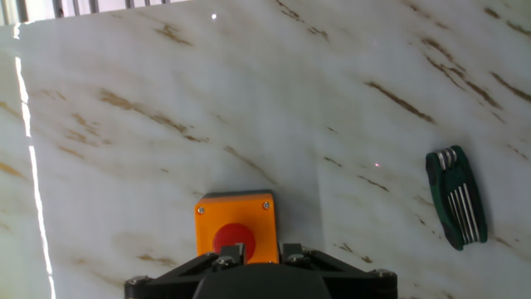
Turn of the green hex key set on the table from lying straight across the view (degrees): 74
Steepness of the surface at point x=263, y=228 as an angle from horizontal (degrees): 3
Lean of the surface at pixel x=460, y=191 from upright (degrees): 84
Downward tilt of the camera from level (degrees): 87
